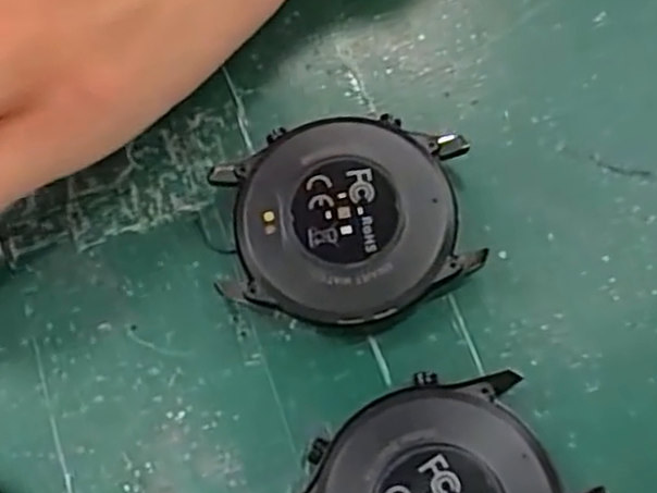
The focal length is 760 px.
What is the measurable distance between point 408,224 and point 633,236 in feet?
0.160

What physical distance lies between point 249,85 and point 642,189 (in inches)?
3.55

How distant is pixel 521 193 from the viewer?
0.534ft

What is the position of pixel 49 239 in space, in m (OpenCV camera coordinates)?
(-0.061, -0.002, 0.168)

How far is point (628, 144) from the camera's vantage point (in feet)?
0.530

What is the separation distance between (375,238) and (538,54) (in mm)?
62

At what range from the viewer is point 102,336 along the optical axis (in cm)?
16.0

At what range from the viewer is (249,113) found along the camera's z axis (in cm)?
17.3

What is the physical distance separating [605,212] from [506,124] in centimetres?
2.9

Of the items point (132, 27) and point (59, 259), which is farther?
point (59, 259)

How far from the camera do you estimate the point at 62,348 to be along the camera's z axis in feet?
0.527

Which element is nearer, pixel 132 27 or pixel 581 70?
pixel 132 27

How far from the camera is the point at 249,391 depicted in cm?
15.6

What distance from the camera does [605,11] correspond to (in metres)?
0.173

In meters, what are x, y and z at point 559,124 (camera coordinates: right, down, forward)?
(0.051, -0.027, 0.166)

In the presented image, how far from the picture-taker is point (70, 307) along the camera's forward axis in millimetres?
163

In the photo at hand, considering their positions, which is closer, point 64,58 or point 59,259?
point 64,58

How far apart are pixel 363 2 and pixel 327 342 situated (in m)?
0.082

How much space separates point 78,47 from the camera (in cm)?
13.8

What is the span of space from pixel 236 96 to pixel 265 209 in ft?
0.113

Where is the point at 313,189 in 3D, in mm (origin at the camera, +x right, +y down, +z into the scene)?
(-3, -12, 155)
